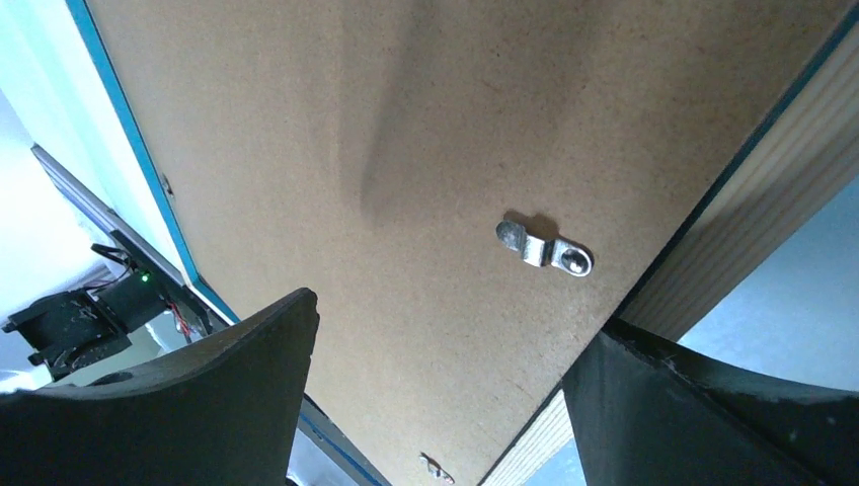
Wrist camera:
distance, fingertips to the metal clip located at (559, 253) (metres): 0.057
